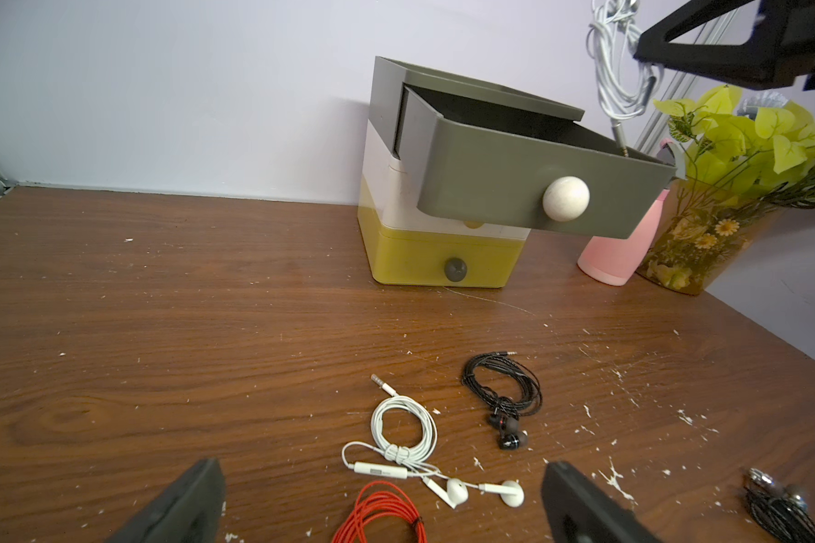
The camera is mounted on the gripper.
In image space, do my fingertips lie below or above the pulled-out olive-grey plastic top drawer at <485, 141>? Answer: The fingertips appear below the pulled-out olive-grey plastic top drawer at <485, 141> in the photo.
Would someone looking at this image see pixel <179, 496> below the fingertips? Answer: Yes.
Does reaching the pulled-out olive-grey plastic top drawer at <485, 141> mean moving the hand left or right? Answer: The answer is right.
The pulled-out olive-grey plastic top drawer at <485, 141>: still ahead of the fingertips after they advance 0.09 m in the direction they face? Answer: Yes.
